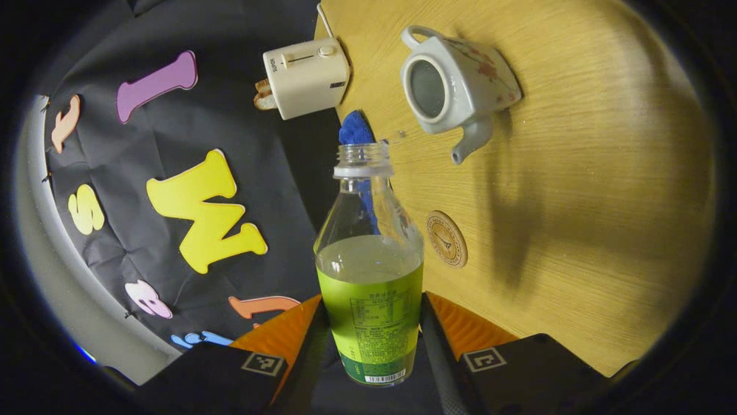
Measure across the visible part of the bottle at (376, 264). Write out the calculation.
Real size ≈ 5.0 cm
Edges: (316, 264), (422, 264)
Apparent size = 422 - 316 = 106 px
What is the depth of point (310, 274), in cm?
63.8
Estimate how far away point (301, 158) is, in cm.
57.9
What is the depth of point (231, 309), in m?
0.618
